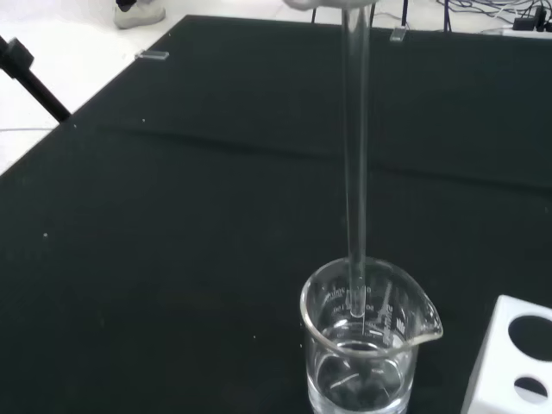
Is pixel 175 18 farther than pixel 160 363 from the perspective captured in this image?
Yes

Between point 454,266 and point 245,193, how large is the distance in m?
0.20

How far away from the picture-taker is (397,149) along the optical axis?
0.55 metres

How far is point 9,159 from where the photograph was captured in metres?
1.77

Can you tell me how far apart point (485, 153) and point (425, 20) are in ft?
7.30

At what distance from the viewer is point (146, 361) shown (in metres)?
0.38

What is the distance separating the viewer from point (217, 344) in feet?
1.26

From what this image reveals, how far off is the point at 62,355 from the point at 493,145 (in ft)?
1.46

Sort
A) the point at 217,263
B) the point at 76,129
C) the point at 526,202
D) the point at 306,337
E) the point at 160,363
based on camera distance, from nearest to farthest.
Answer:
the point at 306,337 → the point at 160,363 → the point at 217,263 → the point at 526,202 → the point at 76,129

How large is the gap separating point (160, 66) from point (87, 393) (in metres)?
0.49

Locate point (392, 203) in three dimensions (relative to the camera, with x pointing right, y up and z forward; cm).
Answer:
(10.5, 0.4, 48.6)

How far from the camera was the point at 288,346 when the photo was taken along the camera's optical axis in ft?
1.24

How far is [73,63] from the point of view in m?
2.39

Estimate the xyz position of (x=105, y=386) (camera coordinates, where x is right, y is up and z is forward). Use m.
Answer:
(-0.118, -0.123, 0.364)

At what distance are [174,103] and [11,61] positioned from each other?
185mm

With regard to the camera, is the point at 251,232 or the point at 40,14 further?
the point at 40,14

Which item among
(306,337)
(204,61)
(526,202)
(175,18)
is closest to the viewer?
(306,337)

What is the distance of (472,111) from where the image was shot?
23.46 inches

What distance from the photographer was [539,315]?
0.940ft

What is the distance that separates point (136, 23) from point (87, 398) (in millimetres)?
2584

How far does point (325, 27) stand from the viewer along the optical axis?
2.604 feet

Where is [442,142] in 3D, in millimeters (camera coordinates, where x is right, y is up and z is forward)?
(171, 68, 555)

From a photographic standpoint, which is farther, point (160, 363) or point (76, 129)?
point (76, 129)
